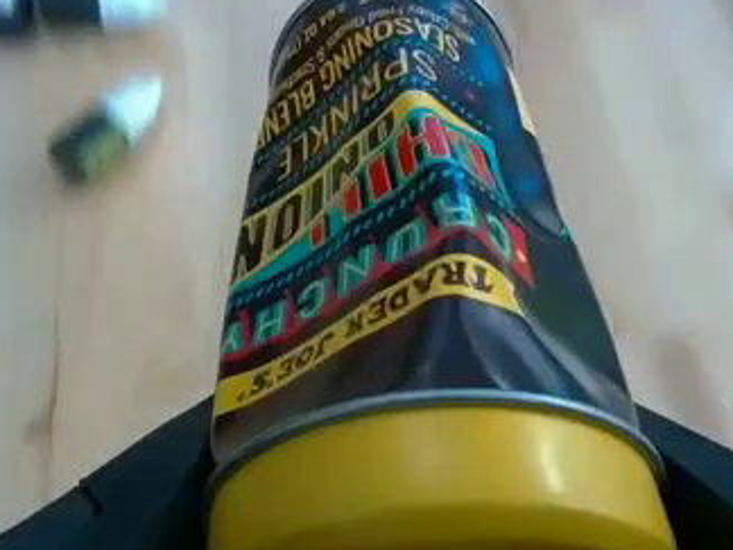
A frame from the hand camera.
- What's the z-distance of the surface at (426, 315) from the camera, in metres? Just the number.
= 0.071
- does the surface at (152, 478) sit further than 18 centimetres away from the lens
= No.
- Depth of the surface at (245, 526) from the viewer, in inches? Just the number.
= 2.6
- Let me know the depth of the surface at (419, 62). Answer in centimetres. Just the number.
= 10.7
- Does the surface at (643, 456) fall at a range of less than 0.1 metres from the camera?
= Yes.
